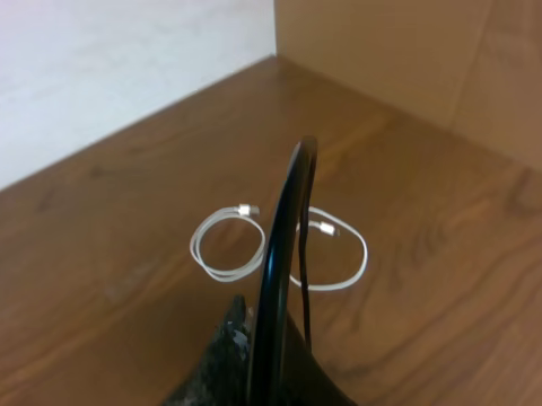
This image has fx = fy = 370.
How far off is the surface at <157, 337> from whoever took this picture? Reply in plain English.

Depth: 389 mm.

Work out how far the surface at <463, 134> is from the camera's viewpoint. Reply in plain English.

Depth: 569 mm.

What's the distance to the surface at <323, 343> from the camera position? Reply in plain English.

I'd estimate 374 mm.

